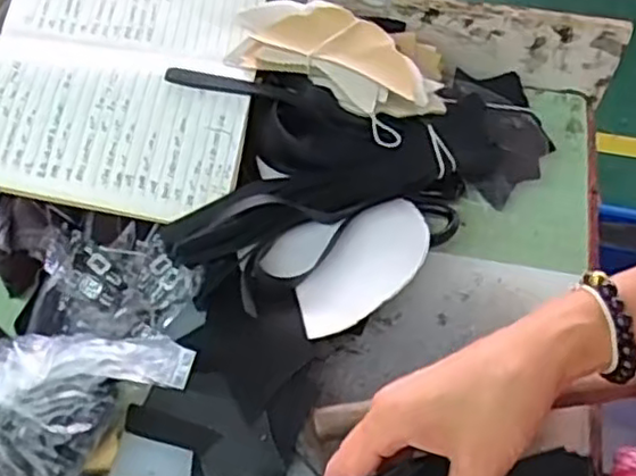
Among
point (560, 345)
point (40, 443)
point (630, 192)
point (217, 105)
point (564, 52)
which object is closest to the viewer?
point (560, 345)

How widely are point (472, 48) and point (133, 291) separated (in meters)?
0.353

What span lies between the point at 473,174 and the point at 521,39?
131mm

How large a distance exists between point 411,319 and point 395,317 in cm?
1.2

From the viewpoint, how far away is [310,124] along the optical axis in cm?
58.2

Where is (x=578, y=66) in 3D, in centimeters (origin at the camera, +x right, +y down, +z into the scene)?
(22.9, -15.1, 63.8)

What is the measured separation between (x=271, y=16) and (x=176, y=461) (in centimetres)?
34.5

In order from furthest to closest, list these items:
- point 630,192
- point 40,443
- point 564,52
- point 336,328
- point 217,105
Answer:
point 630,192
point 564,52
point 217,105
point 336,328
point 40,443

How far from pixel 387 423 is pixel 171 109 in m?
0.316

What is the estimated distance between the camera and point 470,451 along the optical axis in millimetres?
330

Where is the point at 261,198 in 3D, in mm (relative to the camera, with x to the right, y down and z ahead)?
(-41, -29, 536)

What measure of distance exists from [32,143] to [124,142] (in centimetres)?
6.5

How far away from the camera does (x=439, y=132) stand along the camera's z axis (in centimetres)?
59.2

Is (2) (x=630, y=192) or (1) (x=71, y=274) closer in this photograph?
(1) (x=71, y=274)

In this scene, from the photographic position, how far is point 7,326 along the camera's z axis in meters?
0.574

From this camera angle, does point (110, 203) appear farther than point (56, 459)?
Yes

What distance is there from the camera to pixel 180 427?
50.3cm

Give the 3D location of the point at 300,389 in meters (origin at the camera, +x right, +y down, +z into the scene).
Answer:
(-0.011, 0.096, 0.475)

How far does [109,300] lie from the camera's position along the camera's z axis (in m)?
0.532

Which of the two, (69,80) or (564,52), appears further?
(564,52)

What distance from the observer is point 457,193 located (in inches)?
23.50

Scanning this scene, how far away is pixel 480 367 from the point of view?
33.8 centimetres

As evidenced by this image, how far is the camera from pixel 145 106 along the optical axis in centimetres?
55.5
